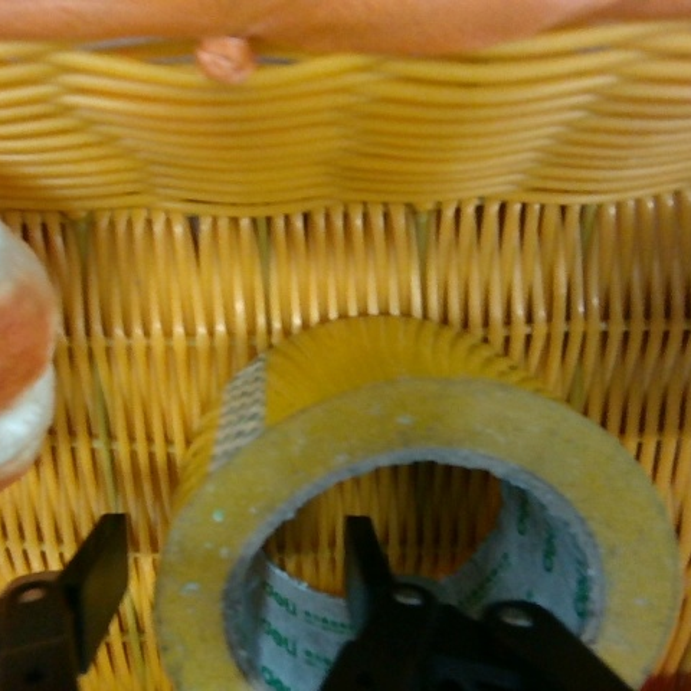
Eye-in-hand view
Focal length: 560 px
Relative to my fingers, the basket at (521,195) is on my right.
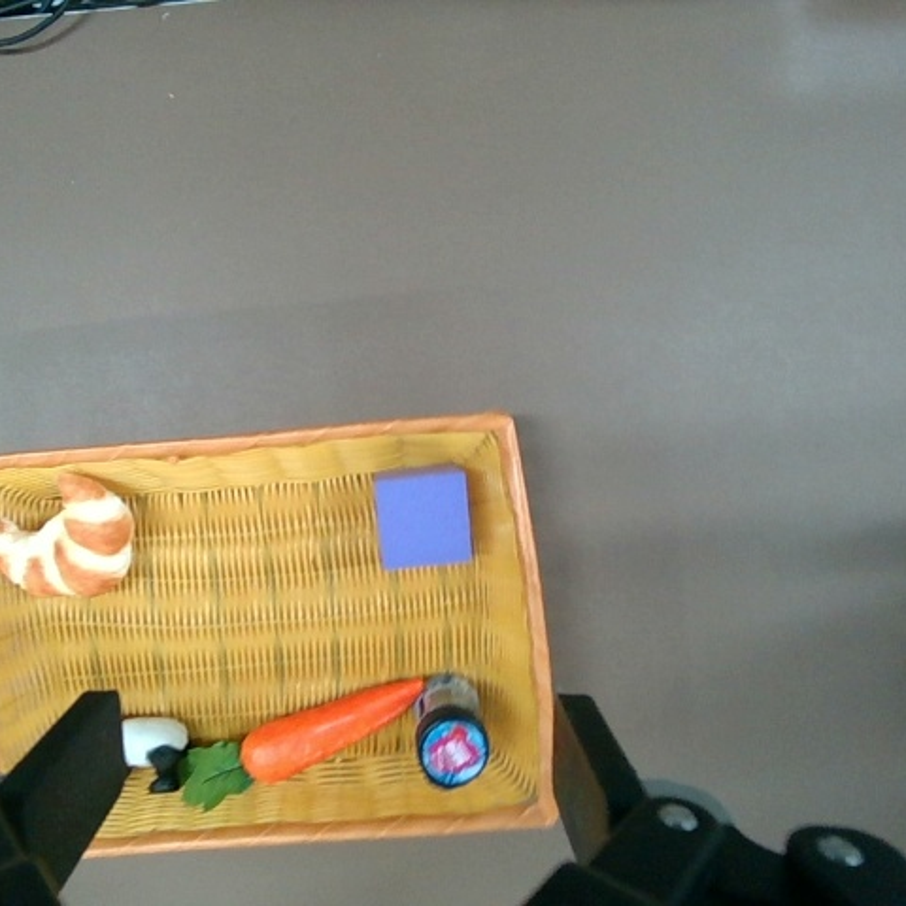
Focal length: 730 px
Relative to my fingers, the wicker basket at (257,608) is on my left.
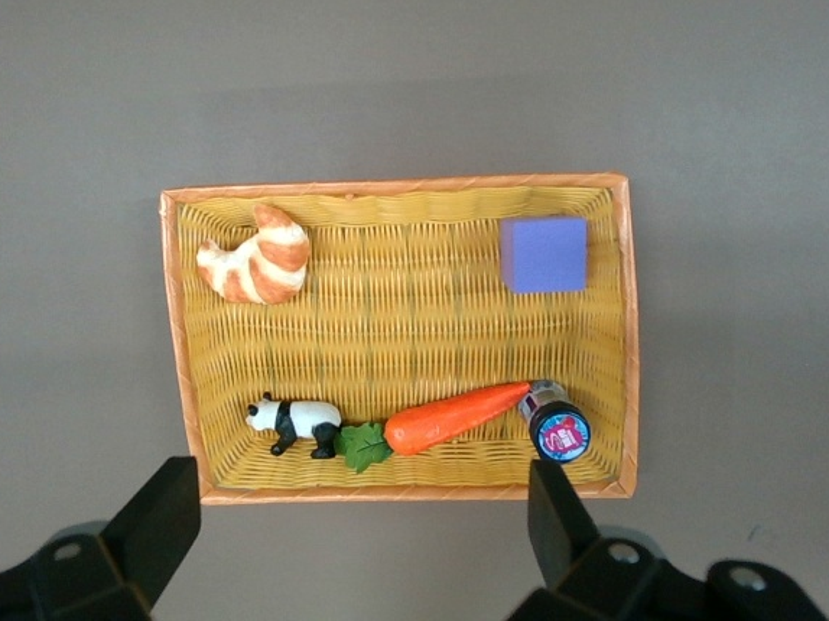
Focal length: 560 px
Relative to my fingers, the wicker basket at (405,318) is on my right.
